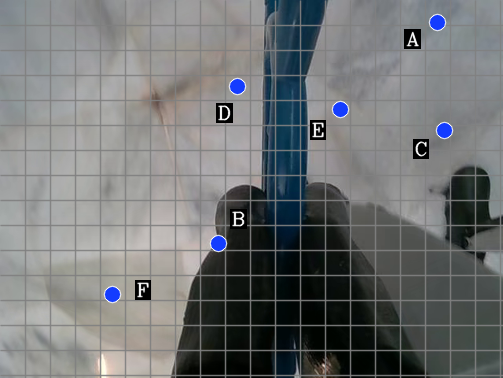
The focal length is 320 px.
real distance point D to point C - 39.6 cm
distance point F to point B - 76.5 cm
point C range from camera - 58.0 cm
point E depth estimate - 59.4 cm
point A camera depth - 54.7 cm
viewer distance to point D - 60.1 cm
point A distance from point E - 21.8 cm
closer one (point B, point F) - Point B
